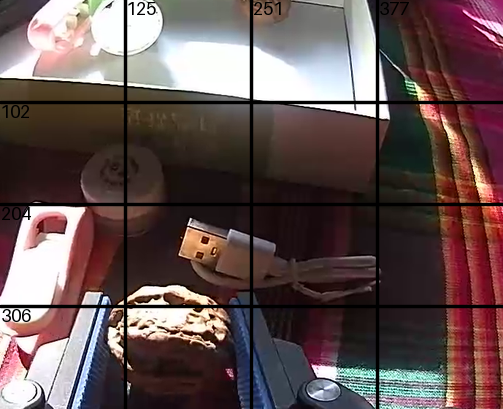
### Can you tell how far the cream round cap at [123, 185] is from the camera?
0.136 m

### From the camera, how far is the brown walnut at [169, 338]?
0.099 m

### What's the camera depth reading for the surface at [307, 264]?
0.134 m

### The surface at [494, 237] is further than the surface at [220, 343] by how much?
0.050 m

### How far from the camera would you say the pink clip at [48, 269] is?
0.112 m

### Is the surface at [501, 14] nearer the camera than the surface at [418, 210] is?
no

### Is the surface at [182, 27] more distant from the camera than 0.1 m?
yes

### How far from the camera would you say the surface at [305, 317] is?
0.133 m

